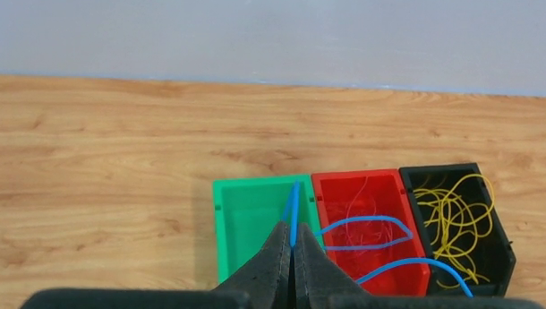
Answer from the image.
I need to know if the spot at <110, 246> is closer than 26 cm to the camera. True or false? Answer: False.
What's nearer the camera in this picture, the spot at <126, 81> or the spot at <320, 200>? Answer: The spot at <320, 200>.
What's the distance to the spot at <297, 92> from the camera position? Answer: 64.4 cm.
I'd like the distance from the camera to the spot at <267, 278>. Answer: 8.6 cm.
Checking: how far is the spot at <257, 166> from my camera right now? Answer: 56.6 cm.
